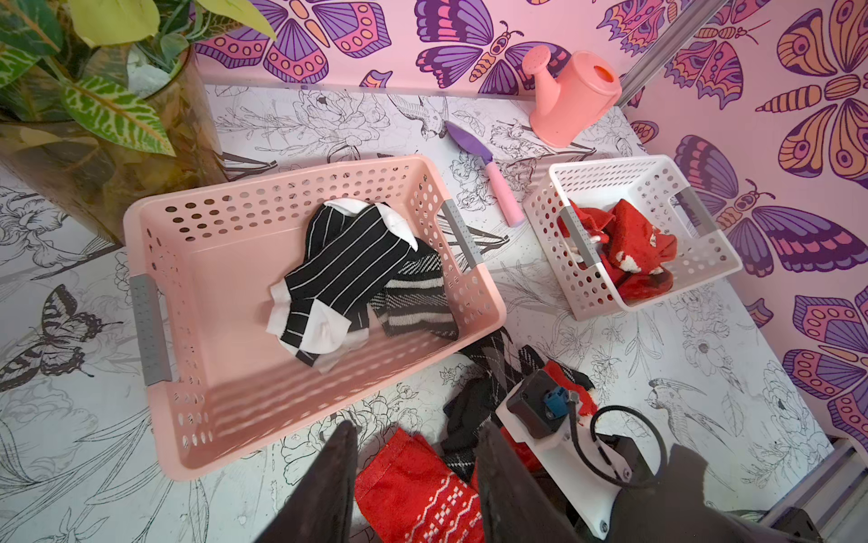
Query: A graduated filter darkens the photo progressively toward its top edge. Which of the red patterned sock at (417, 504) or the pink handle at (511, 208) gets darkened more?
(a) the red patterned sock
(b) the pink handle
Result: b
Query: Considering only the red patterned sock at (417, 504) and the pink handle at (511, 208), is the pink handle at (511, 208) in the background or the foreground?
(a) the foreground
(b) the background
Result: b
Query: To place a caption next to the pink handle at (511, 208) inside the gap between the pink handle at (511, 208) and the gripper, should it sit to the left or right of the pink handle at (511, 208)?
(a) left
(b) right
Result: a
